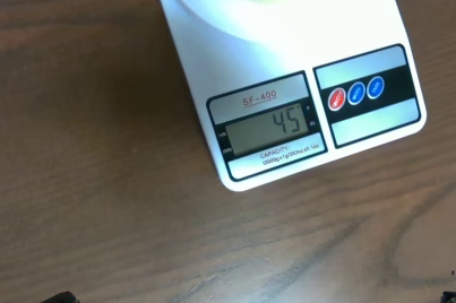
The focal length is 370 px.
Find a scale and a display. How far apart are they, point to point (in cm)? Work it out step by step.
Scale: pixel (298, 61), depth ≈ 23.7 cm
Display: pixel (275, 127), depth ≈ 23.8 cm
Gap across the image ≈ 4.5 cm
Depth gap = 23.8 − 23.7 = 0.1 cm
Straight-line distance = √(gap across the image² + depth gap²) = √(4.5² + 0.1²) = 4.5 cm
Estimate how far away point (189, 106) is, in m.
0.25
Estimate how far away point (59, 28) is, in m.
0.24
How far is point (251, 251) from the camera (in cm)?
25.2
